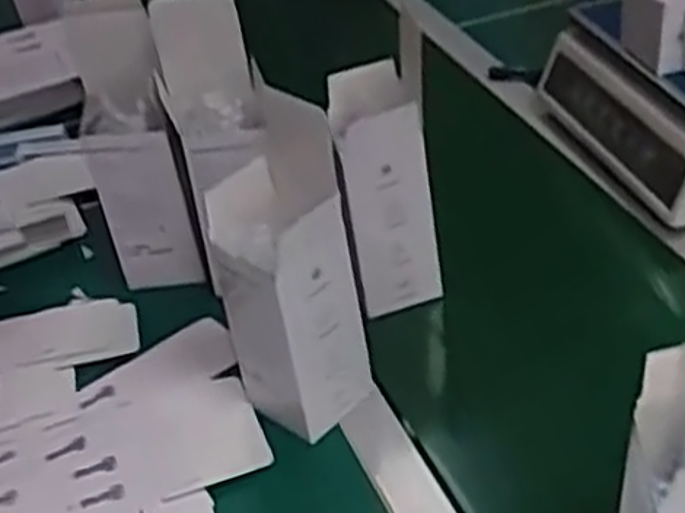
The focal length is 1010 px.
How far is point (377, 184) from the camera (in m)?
0.799
